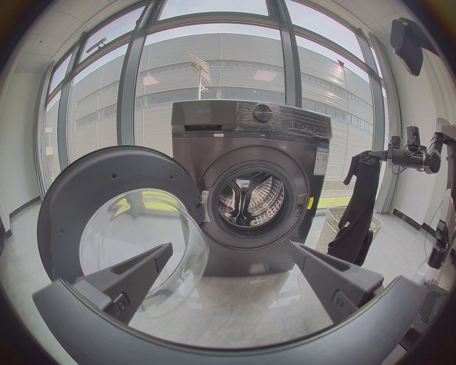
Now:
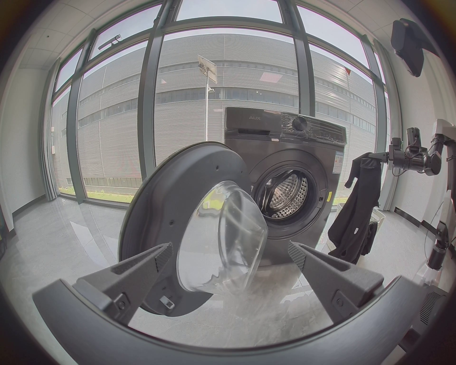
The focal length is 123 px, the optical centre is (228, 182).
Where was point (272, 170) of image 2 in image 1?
[231, 171]
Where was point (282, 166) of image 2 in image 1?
[244, 167]
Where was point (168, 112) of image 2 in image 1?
[147, 114]
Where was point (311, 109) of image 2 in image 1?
[297, 104]
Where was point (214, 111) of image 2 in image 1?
hidden
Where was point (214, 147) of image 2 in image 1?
[116, 153]
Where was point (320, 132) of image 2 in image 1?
[292, 123]
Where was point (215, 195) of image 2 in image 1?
[117, 205]
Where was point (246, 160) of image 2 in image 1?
[197, 162]
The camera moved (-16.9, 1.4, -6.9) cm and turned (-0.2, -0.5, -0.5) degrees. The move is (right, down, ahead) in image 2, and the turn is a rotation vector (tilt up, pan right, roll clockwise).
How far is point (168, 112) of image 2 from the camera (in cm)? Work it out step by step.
Match in image 1: (147, 114)
Lens distortion: too large to triangulate
Estimated depth ≈ 100.9 cm
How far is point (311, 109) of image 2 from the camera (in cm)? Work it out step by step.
Match in image 1: (297, 104)
Lens distortion: too large to triangulate
Estimated depth ≈ 86.3 cm
